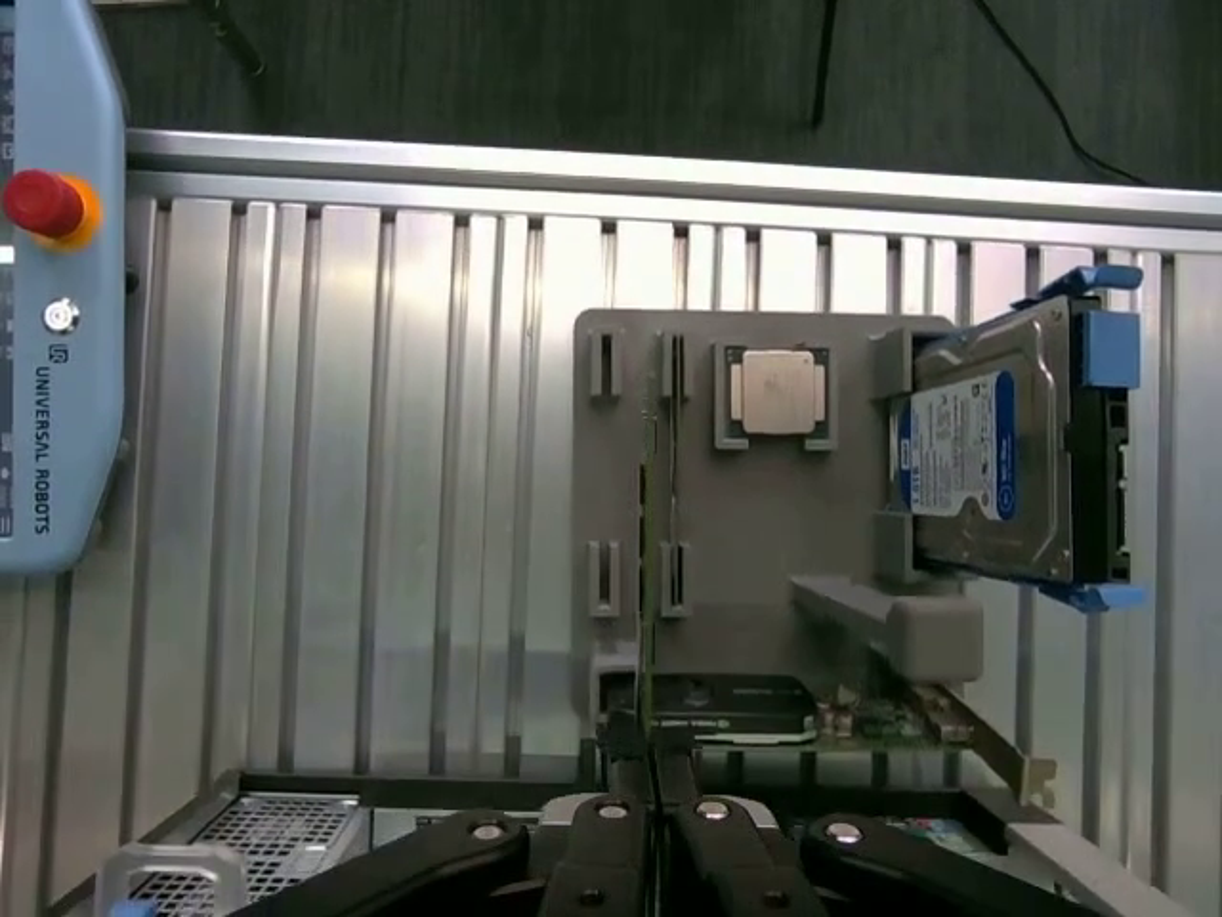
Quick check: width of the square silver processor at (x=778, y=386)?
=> About 2.0 in across.
